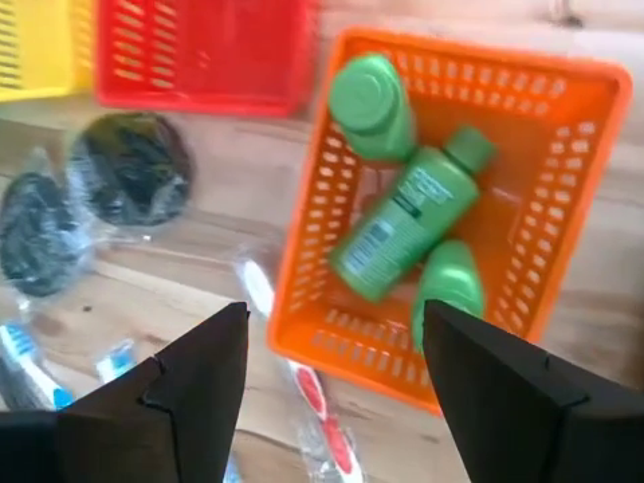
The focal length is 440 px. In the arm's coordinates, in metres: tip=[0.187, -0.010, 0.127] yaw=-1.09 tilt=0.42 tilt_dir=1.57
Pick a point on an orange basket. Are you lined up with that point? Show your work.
Orange basket: at (544, 102)
Where the gripper would land: (409, 243)
Gap right in the image ≈ 0.054 m
Gap up in the image ≈ 0.065 m
Image right, in the arm's axes = (cos(yaw), sin(yaw)) = (cos(-1.09), sin(-1.09)) = (0.462, -0.887)
Image up, in the arm's axes = (-sin(yaw), cos(yaw)) = (0.887, 0.462)
Move = gap right × image right + gap up × image up = 0.054 × (0.462, -0.887) + 0.065 × (0.887, 0.462) = (0.083, -0.018) m
Goal = tip + move = (0.187, -0.010) + (0.083, -0.018) = (0.270, -0.028) m
Length of the move = √(0.083² + (-0.018)²) = 0.085 m
Lined up (within 0.02 m)? 0.085 ≥ 0.02, so no
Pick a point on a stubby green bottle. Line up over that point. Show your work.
Stubby green bottle: at (448, 283)
Where the gripper would land: (409, 243)
Gap right in the image ≈ 0.021 m
Gap up in the image ≈ -0.009 m
Image right, in the arm's axes = (cos(yaw), sin(yaw)) = (cos(-1.09), sin(-1.09)) = (0.462, -0.887)
Image up, in the arm's axes = (-sin(yaw), cos(yaw)) = (0.887, 0.462)
Move = gap right × image right + gap up × image up = 0.021 × (0.462, -0.887) + (-0.009) × (0.887, 0.462) = (0.002, -0.023) m
Goal = tip + move = (0.187, -0.010) + (0.002, -0.023) = (0.189, -0.033) m
Length of the move = √(0.002² + (-0.023)²) = 0.023 m
Already lined up (within 0.02 m)? 0.023 ≥ 0.02, so no
